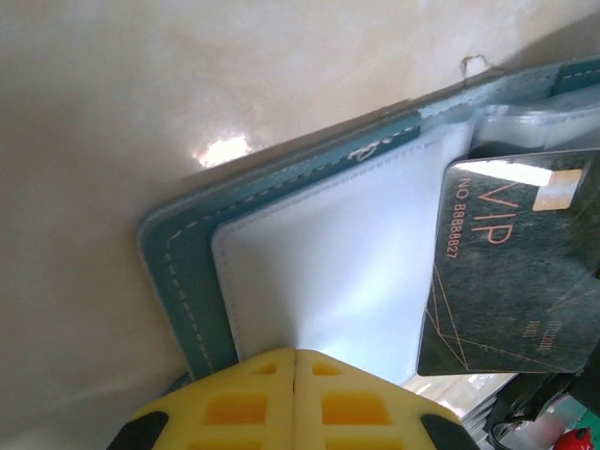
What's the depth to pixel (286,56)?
I'd estimate 6.1cm.
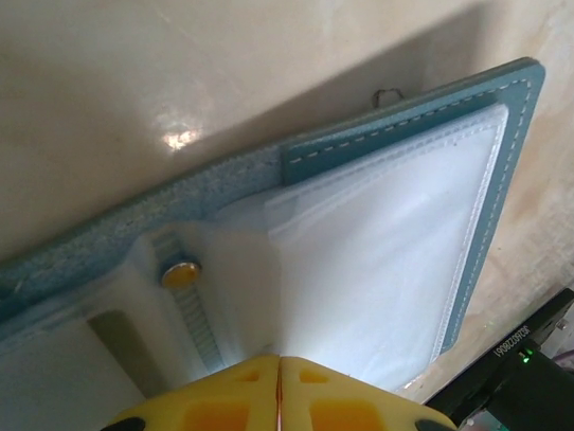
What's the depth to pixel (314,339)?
I'd estimate 9.8cm.
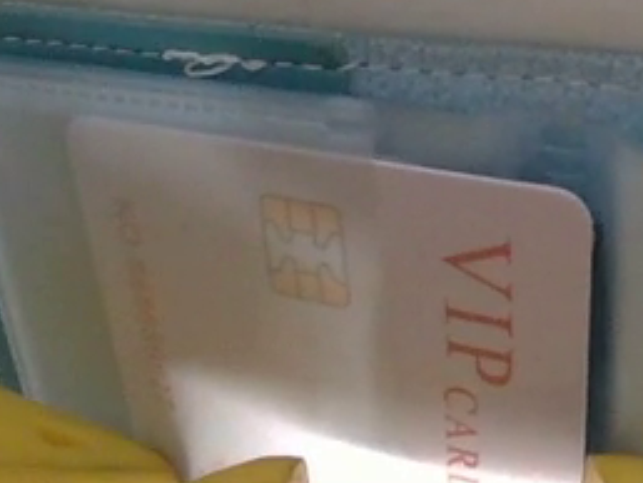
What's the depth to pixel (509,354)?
I'd estimate 9.1cm.
